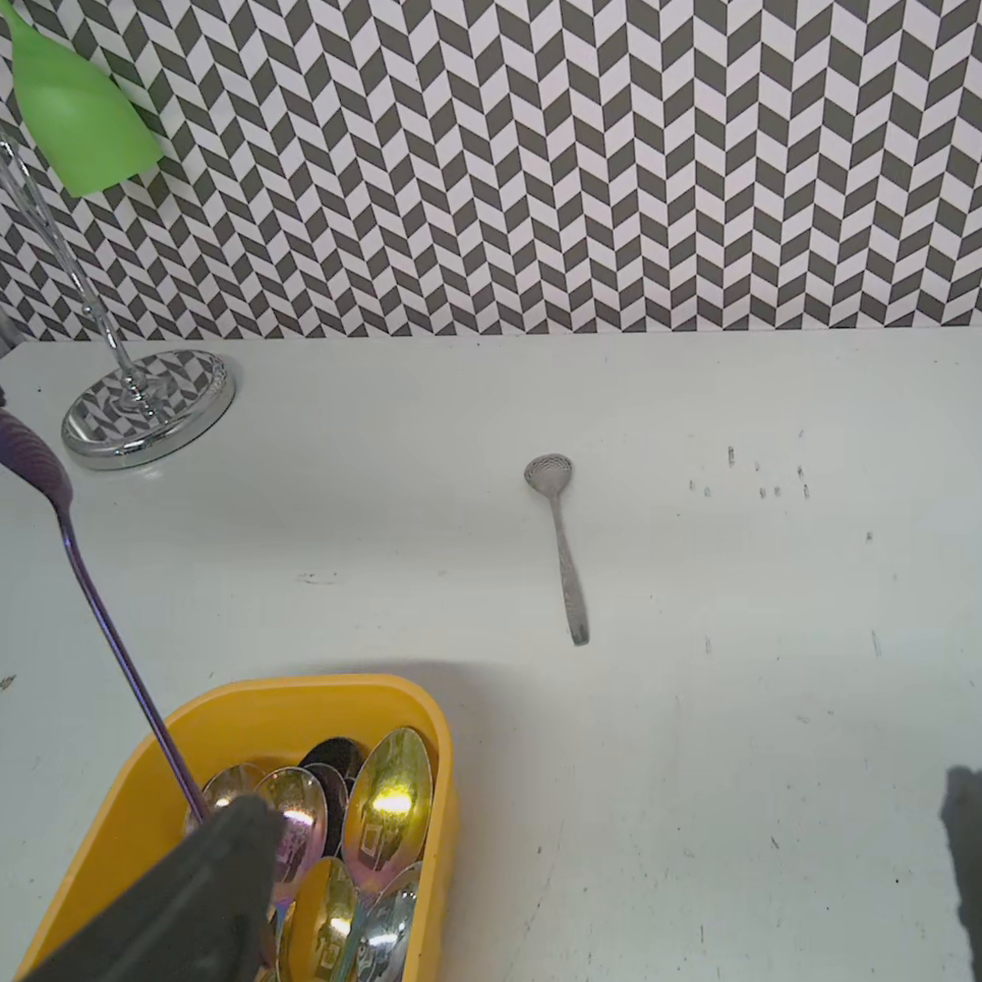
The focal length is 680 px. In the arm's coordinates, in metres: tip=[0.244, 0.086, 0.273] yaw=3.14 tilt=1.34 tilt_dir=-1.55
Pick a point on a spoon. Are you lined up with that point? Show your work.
Spoon: at (551, 470)
Going straight down, the gripper lands: below the image
Gap right in the image: about -0.046 m
Gap up in the image: about 0.341 m
Image right, in the arm's axes = (cos(yaw), sin(yaw)) = (cos(3.14), sin(3.14)) = (-1.000, 0.002)
Image up, in the arm's axes = (-sin(yaw), cos(yaw)) = (-0.002, -1.000)
Move = gap right * image right + gap up * image up = -0.046 * (-1.000, 0.002) + 0.341 * (-0.002, -1.000) = (0.045, -0.341) m
New position = tip + move = (0.244, 0.086) + (0.045, -0.341) = (0.289, -0.255) m
Length of the move = sqrt(0.045^2 + (-0.341)^2) = 0.344 m
Lined up (within 0.02 m)? 0.344 >= 0.02, so no
